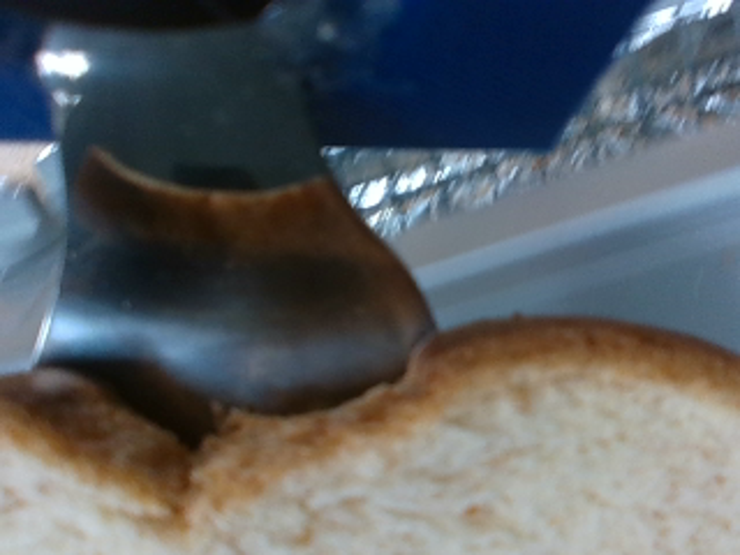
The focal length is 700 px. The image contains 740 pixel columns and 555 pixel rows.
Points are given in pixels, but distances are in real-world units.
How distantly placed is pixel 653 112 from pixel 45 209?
24.2 centimetres

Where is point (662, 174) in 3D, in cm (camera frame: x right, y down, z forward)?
(5.8, -2.0, 14.6)

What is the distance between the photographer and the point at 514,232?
6.07 inches

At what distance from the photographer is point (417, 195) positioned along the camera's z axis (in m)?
0.327

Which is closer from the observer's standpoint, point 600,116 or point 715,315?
point 715,315

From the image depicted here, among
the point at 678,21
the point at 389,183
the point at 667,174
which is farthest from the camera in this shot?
the point at 389,183

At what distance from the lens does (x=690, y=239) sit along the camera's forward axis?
146 millimetres

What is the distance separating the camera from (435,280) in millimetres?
155

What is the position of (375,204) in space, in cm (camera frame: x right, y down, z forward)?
(-0.2, -3.3, 32.9)

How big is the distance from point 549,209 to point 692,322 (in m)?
0.038

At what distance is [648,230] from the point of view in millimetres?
146

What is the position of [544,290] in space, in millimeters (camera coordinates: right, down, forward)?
(35, 3, 151)

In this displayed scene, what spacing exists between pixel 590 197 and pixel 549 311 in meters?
0.025

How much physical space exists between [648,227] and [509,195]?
0.097ft

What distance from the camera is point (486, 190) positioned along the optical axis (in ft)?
1.064

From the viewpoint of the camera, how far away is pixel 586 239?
0.488ft

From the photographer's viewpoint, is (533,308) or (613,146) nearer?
(533,308)

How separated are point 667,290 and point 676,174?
0.94 inches

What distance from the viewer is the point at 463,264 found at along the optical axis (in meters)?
0.153

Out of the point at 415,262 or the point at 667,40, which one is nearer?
the point at 415,262

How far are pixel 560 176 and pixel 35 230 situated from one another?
167mm

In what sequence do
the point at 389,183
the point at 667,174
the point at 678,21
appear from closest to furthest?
the point at 667,174 → the point at 678,21 → the point at 389,183

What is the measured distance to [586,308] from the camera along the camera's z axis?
0.151m
